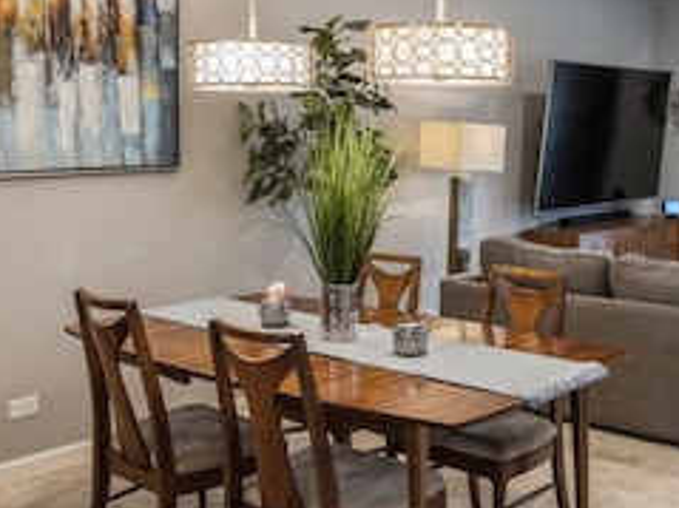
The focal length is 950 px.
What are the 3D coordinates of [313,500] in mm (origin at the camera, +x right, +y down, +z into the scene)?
(-52, 632, 2591)

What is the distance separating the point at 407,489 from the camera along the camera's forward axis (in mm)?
2623

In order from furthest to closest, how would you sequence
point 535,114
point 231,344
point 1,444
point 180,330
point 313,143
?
1. point 535,114
2. point 313,143
3. point 1,444
4. point 180,330
5. point 231,344

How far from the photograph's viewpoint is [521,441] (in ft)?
9.80

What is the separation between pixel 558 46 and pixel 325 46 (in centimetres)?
276

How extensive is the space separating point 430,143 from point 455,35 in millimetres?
2832

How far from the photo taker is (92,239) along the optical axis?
4223 millimetres

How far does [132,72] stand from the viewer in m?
4.21

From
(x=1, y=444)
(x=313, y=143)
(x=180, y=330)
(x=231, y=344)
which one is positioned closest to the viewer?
(x=231, y=344)

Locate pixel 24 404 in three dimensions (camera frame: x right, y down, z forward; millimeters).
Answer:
(-1237, 583, 4118)

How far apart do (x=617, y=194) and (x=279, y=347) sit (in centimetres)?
511

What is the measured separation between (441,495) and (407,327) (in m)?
0.51

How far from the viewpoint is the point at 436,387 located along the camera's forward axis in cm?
261

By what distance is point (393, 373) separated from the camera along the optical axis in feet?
9.11

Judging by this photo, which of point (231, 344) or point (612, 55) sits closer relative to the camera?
point (231, 344)

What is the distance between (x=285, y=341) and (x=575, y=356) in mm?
1049

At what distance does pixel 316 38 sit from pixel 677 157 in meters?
4.35

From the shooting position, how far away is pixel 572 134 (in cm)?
654

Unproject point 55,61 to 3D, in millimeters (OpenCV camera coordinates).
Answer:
(-1134, -794, 3974)

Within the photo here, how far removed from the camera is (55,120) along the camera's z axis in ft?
13.2

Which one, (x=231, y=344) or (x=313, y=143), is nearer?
(x=231, y=344)

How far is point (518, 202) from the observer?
6576 mm

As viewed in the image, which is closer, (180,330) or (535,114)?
(180,330)
